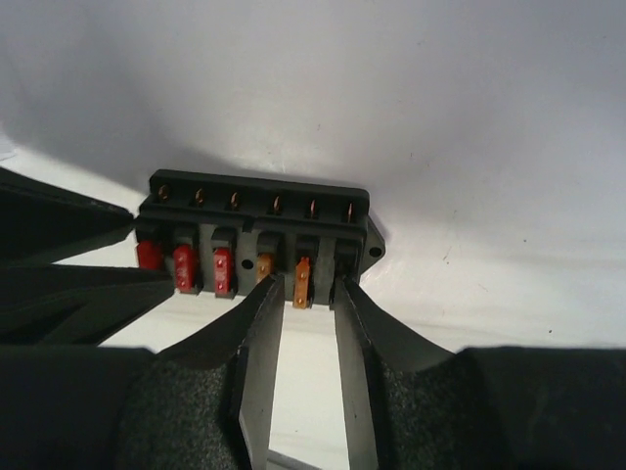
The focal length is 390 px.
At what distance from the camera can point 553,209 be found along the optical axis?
0.512ft

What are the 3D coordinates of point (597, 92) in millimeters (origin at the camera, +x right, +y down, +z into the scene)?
(98, -50, 132)

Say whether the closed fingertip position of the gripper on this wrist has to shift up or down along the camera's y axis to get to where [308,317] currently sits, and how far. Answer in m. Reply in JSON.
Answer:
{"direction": "down", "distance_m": 0.024}

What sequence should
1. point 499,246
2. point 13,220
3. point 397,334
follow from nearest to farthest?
point 397,334, point 13,220, point 499,246

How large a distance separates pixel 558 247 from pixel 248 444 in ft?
0.510

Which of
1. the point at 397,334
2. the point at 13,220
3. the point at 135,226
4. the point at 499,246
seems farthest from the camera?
the point at 499,246

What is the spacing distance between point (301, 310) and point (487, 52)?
0.140 metres

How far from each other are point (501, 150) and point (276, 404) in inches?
7.83

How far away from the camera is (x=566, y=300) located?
18.1 cm

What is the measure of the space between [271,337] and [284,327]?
0.337ft

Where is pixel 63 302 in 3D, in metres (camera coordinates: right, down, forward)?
(-0.069, 0.018, 0.104)

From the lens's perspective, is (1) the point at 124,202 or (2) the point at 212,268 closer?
(2) the point at 212,268

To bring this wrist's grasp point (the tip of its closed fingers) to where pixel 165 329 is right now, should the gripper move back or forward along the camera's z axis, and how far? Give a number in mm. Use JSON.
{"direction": "forward", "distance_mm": 73}

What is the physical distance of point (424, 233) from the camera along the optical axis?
0.168 metres

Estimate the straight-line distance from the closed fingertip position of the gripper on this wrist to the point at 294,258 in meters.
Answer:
0.010

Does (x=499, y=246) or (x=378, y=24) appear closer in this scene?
(x=378, y=24)

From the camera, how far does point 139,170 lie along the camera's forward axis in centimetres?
16.5

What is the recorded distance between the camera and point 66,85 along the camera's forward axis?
0.148 m

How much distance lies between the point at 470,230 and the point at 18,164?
0.202 metres

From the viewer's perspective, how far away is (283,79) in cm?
13.9

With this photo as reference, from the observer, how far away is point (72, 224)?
0.138 meters

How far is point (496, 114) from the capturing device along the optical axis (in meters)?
0.138

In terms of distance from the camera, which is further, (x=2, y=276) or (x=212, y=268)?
(x=212, y=268)

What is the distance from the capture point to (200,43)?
135 mm

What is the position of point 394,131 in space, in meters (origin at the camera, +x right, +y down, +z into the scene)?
(0.030, -0.040, 0.145)

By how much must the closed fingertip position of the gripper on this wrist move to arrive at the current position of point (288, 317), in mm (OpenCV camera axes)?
(-9, 24, 54)

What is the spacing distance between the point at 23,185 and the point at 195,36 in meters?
0.075
